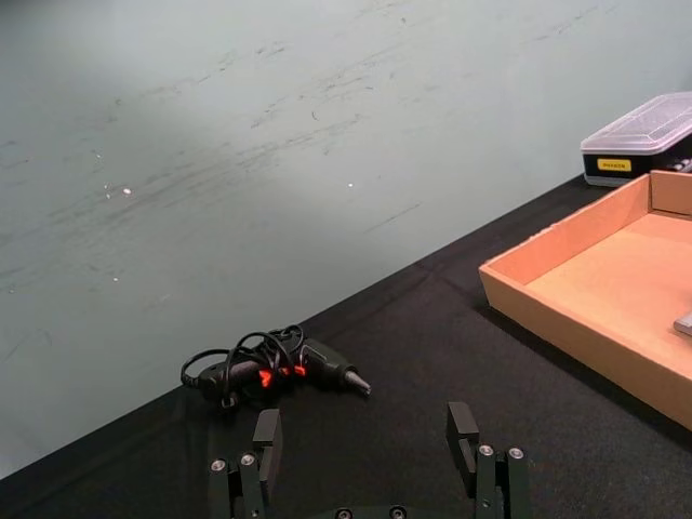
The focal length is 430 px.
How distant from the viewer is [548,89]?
0.79 m

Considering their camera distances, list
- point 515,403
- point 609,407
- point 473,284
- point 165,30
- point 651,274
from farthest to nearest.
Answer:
point 165,30 > point 473,284 > point 651,274 > point 515,403 > point 609,407

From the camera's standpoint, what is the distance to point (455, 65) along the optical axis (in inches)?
28.26

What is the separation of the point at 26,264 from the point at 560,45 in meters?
0.95

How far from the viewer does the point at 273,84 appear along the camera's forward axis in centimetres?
64.2

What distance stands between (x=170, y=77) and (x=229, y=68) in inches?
3.30

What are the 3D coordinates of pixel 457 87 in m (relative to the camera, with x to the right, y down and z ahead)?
(0.190, -0.286, 0.731)

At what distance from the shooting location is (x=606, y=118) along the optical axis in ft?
2.78

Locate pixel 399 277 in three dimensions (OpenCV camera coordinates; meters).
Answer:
(0.057, 0.026, 0.468)

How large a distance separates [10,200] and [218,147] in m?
0.29

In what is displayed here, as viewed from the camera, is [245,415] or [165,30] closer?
[245,415]

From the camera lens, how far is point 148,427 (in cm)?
39.6

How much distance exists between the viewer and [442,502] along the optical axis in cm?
23.5

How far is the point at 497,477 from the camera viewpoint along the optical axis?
0.14m

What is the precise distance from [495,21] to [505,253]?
21.37 inches

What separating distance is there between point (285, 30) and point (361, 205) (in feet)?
0.97

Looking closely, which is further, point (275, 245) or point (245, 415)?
point (275, 245)

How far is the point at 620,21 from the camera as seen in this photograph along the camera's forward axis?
787 mm

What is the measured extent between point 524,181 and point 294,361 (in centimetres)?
65.5

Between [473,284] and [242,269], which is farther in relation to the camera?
[242,269]

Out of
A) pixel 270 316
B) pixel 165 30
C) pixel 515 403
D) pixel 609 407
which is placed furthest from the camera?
pixel 270 316

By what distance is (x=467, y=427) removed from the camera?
6.06 inches

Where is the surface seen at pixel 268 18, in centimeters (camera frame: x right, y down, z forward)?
(-11.5, -34.0, 61.4)
